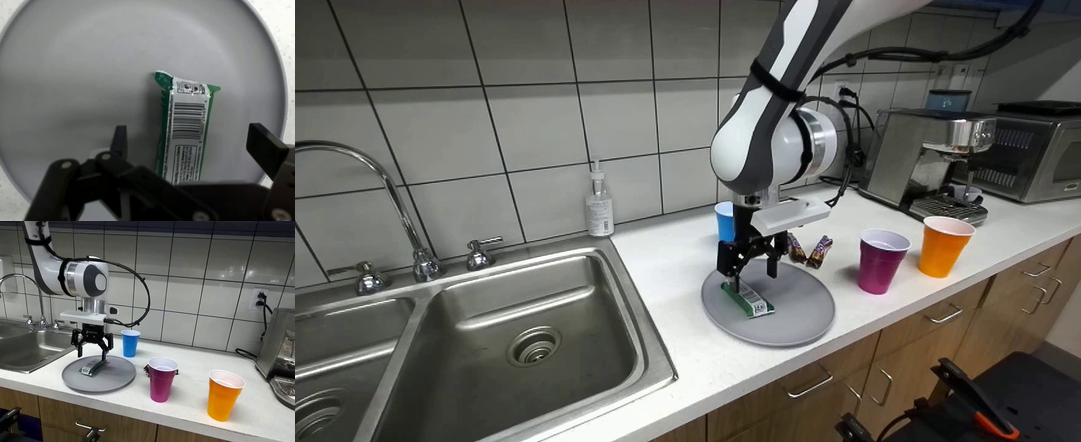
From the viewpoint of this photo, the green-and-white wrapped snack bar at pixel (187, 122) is 18.7 cm away.
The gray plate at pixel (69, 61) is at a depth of 19.7 cm.
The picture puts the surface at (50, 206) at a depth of 8.0 cm.
